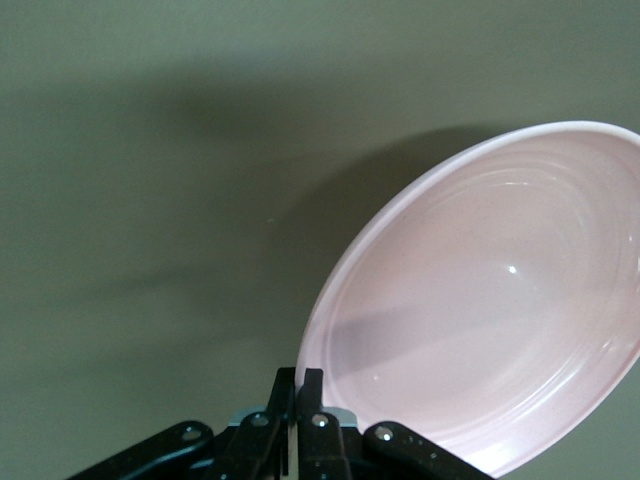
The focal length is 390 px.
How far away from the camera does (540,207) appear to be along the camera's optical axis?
0.529ft

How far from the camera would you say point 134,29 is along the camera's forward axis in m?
0.15

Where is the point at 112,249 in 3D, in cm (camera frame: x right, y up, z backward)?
(-10.2, -0.3, -18.6)

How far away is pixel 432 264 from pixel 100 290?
163mm

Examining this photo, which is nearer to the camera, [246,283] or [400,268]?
[400,268]

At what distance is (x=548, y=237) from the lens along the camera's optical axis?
170 mm

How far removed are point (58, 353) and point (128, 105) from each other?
14.2 cm

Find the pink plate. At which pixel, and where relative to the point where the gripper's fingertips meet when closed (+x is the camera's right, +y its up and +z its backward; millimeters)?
(490,300), offset (89, 36, -17)

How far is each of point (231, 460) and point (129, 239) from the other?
0.13m

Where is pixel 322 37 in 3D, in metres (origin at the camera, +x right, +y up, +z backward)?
(0.000, 0.085, -0.158)

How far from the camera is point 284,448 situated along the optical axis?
12.8cm

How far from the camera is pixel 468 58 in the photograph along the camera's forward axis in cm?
17.2

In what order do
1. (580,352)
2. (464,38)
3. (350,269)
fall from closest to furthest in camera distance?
(350,269)
(464,38)
(580,352)

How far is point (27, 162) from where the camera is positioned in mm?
162

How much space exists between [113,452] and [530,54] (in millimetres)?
331

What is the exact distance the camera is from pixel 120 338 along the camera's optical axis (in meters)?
0.21

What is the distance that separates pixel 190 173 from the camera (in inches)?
6.91

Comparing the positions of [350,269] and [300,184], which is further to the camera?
[300,184]
